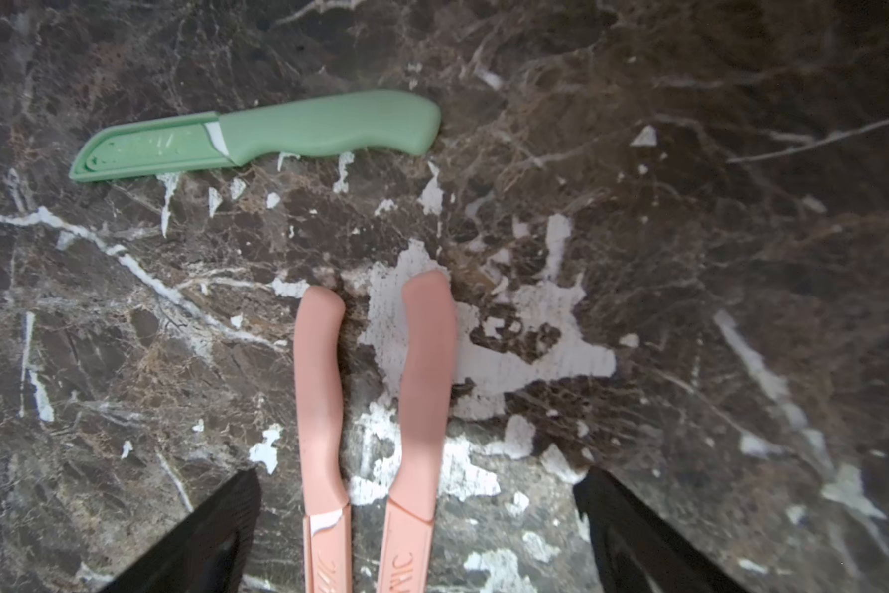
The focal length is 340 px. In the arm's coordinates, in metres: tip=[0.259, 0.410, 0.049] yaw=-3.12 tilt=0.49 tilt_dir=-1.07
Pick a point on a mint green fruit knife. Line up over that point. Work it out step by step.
Mint green fruit knife: at (330, 125)
Going straight down, the gripper lands at: (440, 441)
Offset right in the picture ≈ -0.040 m
Offset up in the picture ≈ 0.109 m
Picture right, in the arm's axes = (cos(yaw), sin(yaw)) = (cos(-3.12), sin(-3.12)) = (-1.000, -0.022)
Picture up, in the arm's axes = (-sin(yaw), cos(yaw)) = (0.022, -1.000)
Move = offset right × picture right + offset up × picture up = -0.040 × (-1.000, -0.022) + 0.109 × (0.022, -1.000) = (0.042, -0.108) m
Goal = tip + move = (0.259, 0.410) + (0.042, -0.108) = (0.301, 0.302) m
Distance to move = √(0.042² + (-0.108)²) = 0.116 m
Lined up already (within 0.02 m)? 0.116 ≥ 0.02, so no
